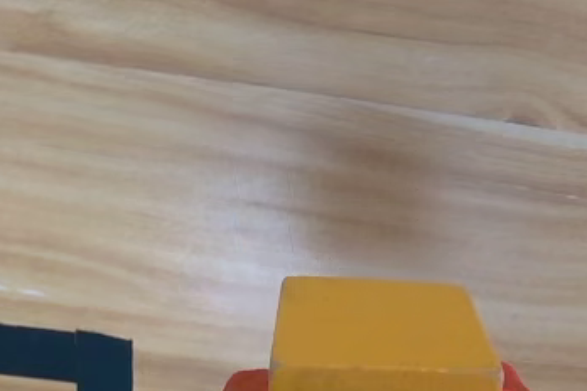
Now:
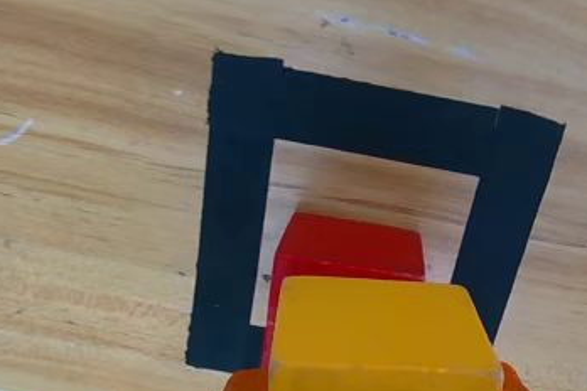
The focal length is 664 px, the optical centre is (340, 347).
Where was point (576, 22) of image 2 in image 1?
[114, 266]
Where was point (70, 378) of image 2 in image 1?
out of view
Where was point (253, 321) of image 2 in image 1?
out of view
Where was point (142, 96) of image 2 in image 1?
out of view
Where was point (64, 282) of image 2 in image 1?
out of view
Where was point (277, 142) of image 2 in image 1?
out of view
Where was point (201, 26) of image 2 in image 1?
out of view
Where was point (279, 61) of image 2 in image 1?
out of view
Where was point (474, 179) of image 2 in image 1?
[73, 385]
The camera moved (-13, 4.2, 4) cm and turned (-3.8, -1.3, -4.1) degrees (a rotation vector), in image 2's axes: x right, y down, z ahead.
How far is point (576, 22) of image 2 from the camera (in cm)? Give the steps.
Match in image 1: (114, 266)
Lens distortion: small
Without the rotation = (114, 266) rotated by (3.8, 1.3, 4.1) degrees = (136, 206)
Parallax in x = 136 - 576 = -440 px
Pixels from centre = 136 - 340 = -204 px
Depth = (focal length · move right - pixels from centre · move ahead) / parallax = (664 · (-13) - (-204) · 4) / (-440) = (-8632 - (-816)) / (-440) = -7816 / (-440) = 17.8 cm
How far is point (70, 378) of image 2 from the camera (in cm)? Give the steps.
Match in image 1: out of view, so can't triangulate
Depth ≈ 23.9 cm
